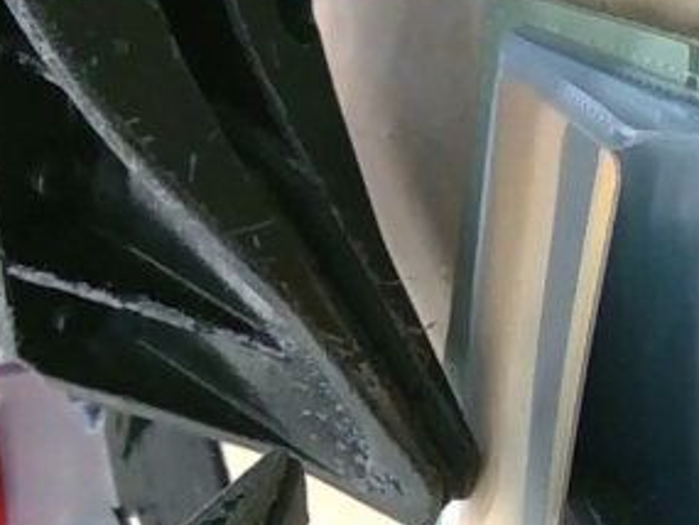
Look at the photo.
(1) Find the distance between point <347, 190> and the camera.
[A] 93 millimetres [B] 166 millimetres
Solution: [B]
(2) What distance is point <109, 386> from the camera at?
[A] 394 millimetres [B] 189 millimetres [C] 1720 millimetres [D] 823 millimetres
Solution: [B]
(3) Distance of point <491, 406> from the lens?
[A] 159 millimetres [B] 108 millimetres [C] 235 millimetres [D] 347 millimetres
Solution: [A]
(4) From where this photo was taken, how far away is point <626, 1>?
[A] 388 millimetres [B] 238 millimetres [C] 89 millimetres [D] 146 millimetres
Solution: [D]
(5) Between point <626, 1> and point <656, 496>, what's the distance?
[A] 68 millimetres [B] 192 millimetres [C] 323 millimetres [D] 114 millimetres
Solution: [A]
